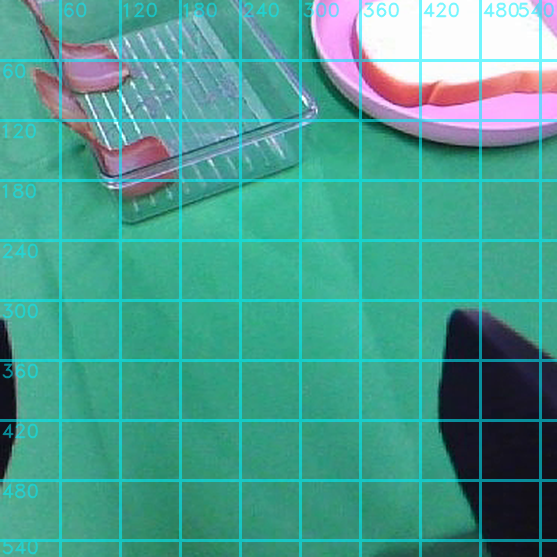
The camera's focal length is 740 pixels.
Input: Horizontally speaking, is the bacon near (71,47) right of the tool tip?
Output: Nope.
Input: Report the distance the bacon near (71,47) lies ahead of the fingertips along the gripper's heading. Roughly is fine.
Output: 436 mm.
